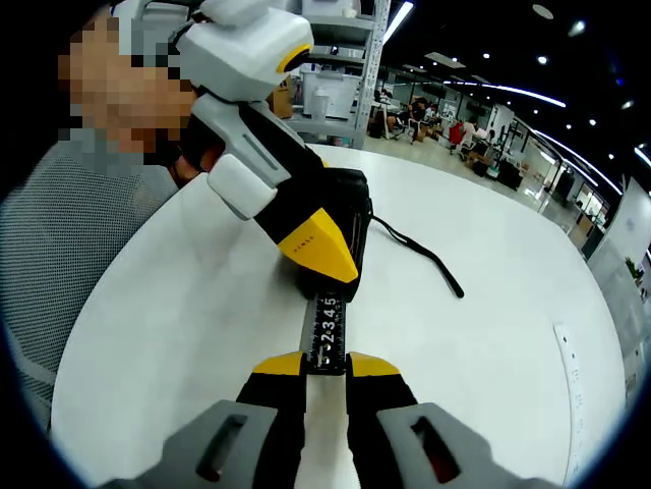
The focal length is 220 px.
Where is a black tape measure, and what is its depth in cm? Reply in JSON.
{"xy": [327, 356], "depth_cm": 11.7}
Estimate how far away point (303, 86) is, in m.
0.855
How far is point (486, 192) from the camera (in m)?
0.461
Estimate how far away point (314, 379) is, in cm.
12.3
